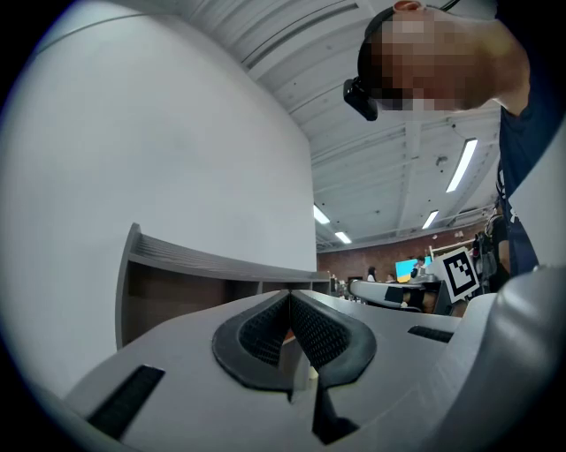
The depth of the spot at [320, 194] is 265.8 cm.
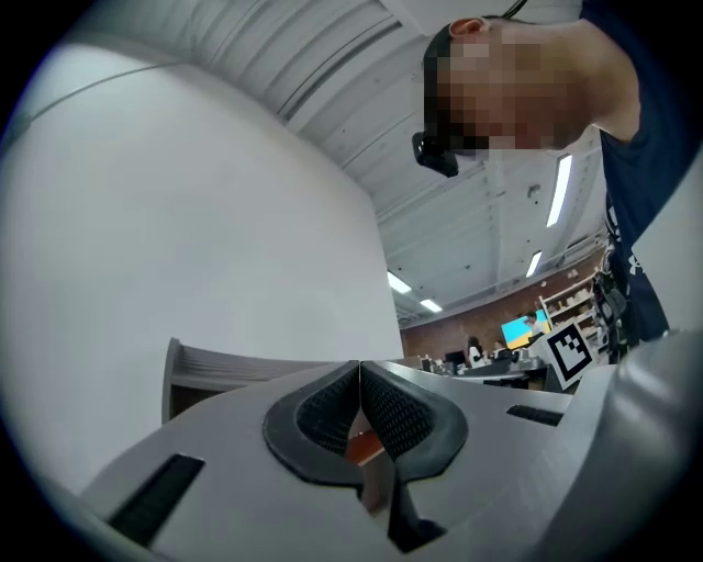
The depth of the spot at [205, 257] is 33.0 cm.
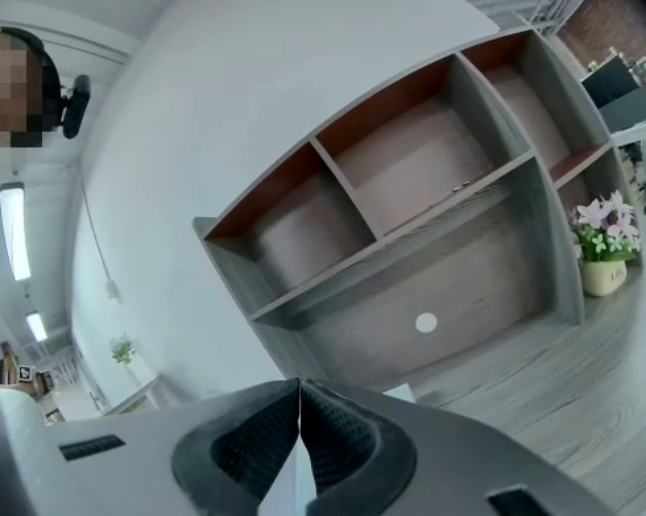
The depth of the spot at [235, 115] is 49.0 cm.
